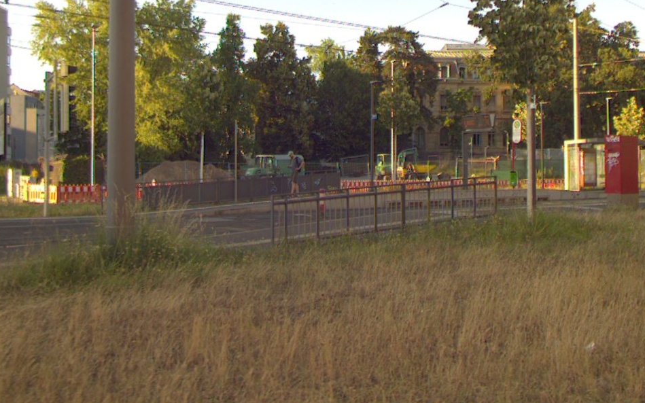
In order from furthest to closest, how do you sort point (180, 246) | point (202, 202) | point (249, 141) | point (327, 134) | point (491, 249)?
point (327, 134)
point (249, 141)
point (202, 202)
point (491, 249)
point (180, 246)

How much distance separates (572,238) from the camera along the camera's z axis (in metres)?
11.9

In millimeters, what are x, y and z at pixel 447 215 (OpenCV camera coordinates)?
(2393, 243, 13037)

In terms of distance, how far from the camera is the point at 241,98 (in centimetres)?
7083

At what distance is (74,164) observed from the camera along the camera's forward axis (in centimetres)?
4129

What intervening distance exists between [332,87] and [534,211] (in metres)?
64.2

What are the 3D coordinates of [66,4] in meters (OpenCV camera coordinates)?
(-28.74, -21.21, 72.67)

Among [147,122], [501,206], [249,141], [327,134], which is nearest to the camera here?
[501,206]

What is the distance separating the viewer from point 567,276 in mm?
7965

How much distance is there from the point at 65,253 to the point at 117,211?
2.95 ft

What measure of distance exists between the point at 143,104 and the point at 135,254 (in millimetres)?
56679

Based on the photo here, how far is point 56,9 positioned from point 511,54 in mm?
64613

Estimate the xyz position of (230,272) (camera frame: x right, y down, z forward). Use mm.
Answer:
(-1193, 869, 8662)

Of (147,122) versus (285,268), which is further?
(147,122)

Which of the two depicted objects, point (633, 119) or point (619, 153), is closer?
point (619, 153)

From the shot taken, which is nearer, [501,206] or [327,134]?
[501,206]

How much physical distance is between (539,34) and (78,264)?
31.4 ft

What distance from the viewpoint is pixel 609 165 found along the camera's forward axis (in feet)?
60.6

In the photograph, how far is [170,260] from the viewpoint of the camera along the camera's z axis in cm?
865

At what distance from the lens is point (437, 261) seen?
383 inches

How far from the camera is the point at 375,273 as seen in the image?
29.3ft

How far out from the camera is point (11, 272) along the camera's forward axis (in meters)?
7.68

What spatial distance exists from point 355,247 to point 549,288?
12.6 feet
